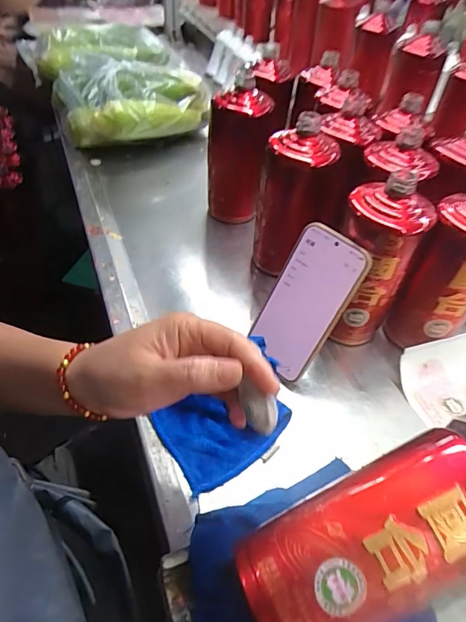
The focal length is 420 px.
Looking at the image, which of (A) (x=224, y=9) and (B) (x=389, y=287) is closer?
(B) (x=389, y=287)

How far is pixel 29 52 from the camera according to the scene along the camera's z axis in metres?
0.776

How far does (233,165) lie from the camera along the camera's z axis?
0.602m

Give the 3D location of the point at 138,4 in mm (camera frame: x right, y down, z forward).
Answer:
(-273, -887, 1227)

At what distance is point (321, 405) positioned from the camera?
0.463 metres

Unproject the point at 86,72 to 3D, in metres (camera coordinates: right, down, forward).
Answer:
(-0.233, -0.379, 0.673)

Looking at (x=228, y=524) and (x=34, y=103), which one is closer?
(x=228, y=524)

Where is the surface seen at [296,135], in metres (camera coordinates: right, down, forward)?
(0.070, -0.192, 0.465)

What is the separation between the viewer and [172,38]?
1127mm

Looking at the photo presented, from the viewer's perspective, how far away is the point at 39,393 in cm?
33.1

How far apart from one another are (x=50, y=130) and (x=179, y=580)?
173.9cm

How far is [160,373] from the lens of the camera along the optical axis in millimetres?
257

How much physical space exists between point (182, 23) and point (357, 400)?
117.0 centimetres

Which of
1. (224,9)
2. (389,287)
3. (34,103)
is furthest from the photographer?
(224,9)

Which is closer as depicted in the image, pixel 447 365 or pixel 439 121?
pixel 447 365

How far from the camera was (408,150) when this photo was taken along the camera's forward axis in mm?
455

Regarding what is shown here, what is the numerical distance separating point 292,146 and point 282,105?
115 mm

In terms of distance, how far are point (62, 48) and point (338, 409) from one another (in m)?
0.729

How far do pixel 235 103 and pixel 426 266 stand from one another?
1.007ft

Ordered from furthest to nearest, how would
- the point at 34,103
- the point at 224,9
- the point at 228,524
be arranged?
the point at 224,9 > the point at 34,103 > the point at 228,524

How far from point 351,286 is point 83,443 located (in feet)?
1.458

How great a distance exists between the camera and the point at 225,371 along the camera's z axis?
0.256m

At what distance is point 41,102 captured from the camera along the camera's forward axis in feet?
4.023
